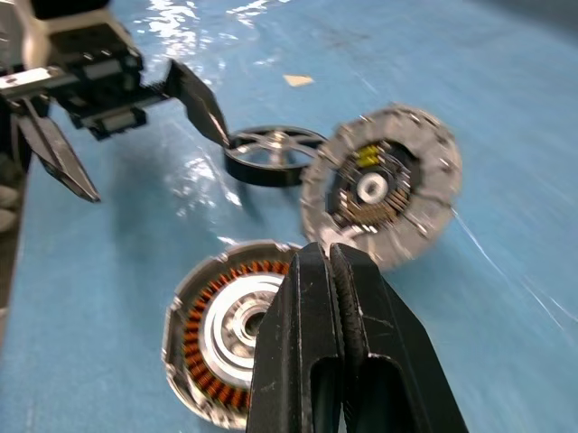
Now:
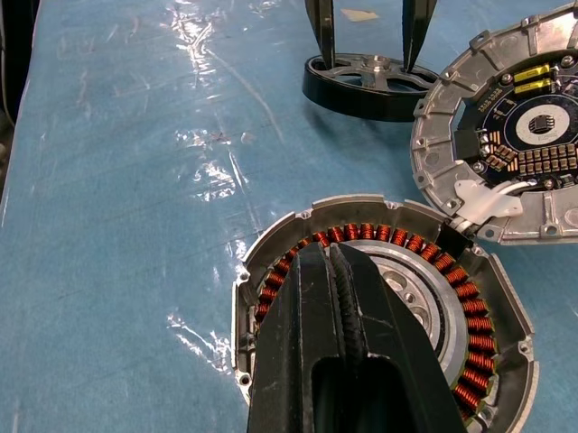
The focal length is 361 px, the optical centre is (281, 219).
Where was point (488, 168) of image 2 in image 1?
[343, 218]
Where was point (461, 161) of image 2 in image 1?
[327, 214]
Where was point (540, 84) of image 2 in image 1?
[373, 161]
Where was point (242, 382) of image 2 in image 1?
[171, 372]
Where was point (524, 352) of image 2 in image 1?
hidden
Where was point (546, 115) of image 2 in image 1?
[375, 182]
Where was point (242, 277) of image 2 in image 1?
[175, 304]
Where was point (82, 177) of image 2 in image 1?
[75, 234]
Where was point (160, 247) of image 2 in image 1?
[131, 286]
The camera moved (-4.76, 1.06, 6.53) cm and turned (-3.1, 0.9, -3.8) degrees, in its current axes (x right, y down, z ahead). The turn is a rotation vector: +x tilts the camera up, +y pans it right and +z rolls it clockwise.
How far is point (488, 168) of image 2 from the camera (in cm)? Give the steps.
Match in image 1: (343, 218)
Lens distortion: small
With the camera's turn undone = (343, 218) rotated by (3.1, -0.9, 3.8) degrees = (338, 202)
Shift in x = 338 - 488 = -150 px
Pixels from centre = 338 - 281 = 57 px
Depth = (focal length * move right - pixels from centre * move ahead) / shift = (361 * (-4.76) - 57 * 6.53) / (-150) = (-1718.36 - 372.21) / (-150) = -2090.57 / (-150) = 13.9 cm
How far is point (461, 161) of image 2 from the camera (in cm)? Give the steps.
Match in image 1: (327, 214)
Lens distortion: small
With the camera's turn undone = (327, 214) rotated by (3.1, -0.9, 3.8) degrees = (322, 197)
Shift in x = 322 - 461 = -139 px
Pixels from centre = 322 - 281 = 41 px
Depth = (focal length * move right - pixels from centre * move ahead) / shift = (361 * (-4.76) - 41 * 6.53) / (-139) = (-1718.36 - 267.73) / (-139) = -1986.09 / (-139) = 14.3 cm
